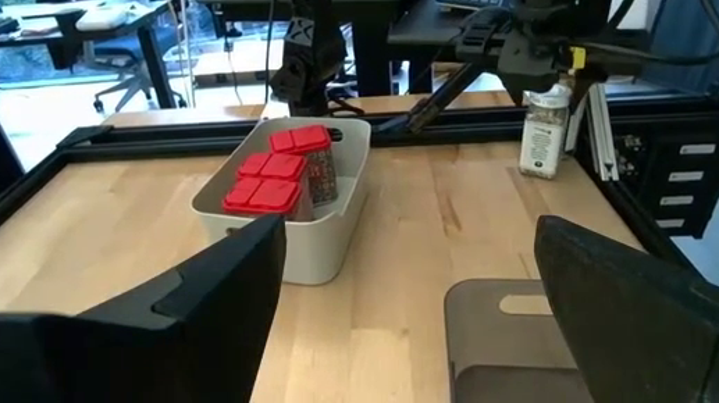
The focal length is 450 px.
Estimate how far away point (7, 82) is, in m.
3.376
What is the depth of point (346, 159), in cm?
54.1
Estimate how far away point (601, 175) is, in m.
0.537
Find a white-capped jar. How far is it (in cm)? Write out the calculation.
Pixel: (547, 104)
Opposite edges: (525, 128), (565, 132)
Span in pixels = √((565 − 525)² + (132 − 128)²) = 40 px
True span ≈ 4.4 cm
Distance from the camera = focal length × true span / span in pixels = 450 × 4.4 / 40 = 49.5 cm
